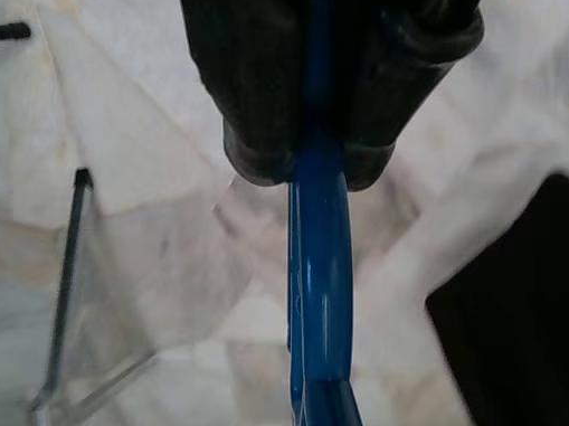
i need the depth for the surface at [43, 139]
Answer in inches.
28.2 in.

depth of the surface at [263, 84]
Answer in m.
0.062 m.

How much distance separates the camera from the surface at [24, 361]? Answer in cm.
92.6 cm.

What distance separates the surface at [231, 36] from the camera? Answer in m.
0.057 m.

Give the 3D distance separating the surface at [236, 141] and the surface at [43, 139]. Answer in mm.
744 mm.

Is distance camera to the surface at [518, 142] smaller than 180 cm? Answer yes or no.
Yes.

